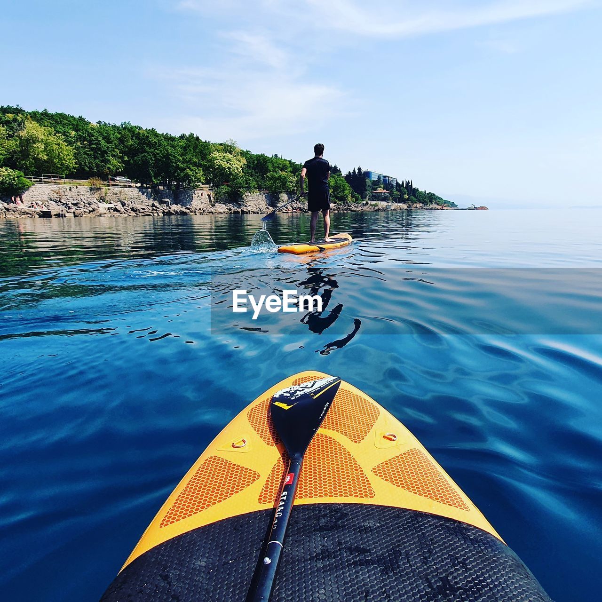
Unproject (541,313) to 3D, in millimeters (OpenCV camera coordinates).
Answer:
(3364, 175, 5195)

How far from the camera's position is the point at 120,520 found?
194 cm

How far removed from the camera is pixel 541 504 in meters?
2.01

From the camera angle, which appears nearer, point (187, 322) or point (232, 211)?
point (187, 322)

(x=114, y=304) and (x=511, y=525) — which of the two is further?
(x=114, y=304)

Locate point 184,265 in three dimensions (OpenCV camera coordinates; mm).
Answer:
(-2708, -823, 8594)

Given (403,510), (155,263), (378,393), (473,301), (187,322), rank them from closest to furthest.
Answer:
(403,510) → (378,393) → (187,322) → (473,301) → (155,263)

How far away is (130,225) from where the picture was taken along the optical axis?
2650cm

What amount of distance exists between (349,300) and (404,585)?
478cm

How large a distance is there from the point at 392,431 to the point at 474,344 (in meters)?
2.44

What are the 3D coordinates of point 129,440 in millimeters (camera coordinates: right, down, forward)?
(-1202, 975, 2594)

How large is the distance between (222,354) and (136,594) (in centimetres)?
274

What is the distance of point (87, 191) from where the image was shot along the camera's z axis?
47.2m

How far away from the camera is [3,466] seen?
2.34 metres

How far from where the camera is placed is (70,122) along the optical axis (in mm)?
74688

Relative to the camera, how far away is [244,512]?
61.8 inches

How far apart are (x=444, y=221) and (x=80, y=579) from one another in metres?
35.7

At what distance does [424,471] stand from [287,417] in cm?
78

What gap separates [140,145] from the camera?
56938 millimetres

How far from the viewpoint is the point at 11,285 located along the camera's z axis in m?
6.73

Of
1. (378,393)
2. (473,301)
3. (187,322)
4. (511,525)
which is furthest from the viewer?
(473,301)

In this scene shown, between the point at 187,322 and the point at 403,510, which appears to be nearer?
the point at 403,510

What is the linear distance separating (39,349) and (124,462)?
2.39 meters
